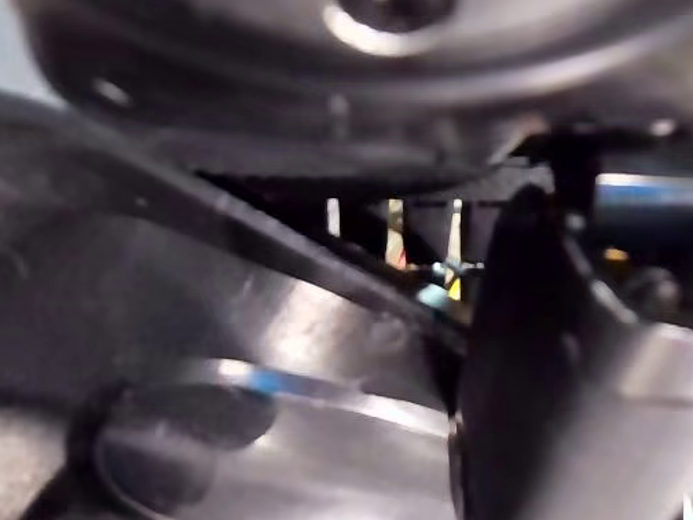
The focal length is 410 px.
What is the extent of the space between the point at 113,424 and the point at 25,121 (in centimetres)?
9.2

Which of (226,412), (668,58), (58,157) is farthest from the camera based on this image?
(226,412)

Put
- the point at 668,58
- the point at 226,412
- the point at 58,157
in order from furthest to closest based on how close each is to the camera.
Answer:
the point at 226,412
the point at 58,157
the point at 668,58

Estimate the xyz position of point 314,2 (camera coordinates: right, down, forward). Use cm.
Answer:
(-0.3, -2.5, 4.3)

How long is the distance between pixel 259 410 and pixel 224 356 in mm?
20

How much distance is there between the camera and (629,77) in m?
0.042

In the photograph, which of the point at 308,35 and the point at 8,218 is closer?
the point at 308,35

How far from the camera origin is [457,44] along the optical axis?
4.3 centimetres

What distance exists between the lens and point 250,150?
0.186 feet

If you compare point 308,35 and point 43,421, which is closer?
point 308,35

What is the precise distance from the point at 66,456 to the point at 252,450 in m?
0.056

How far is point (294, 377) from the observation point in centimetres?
11.1

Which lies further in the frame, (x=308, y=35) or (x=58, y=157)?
(x=58, y=157)

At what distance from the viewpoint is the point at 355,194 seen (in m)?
0.079

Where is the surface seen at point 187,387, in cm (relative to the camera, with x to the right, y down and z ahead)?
(-4.5, 3.7, 12.3)

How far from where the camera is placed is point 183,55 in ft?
0.155

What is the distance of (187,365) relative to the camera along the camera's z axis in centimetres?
12.0

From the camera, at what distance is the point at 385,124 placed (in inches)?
1.93

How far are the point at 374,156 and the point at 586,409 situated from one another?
0.131ft

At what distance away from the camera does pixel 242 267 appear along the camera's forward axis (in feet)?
0.343

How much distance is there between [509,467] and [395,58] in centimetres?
5.7

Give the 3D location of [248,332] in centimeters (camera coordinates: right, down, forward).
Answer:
(-2.6, 1.9, 11.1)

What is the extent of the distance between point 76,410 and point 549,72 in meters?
0.149
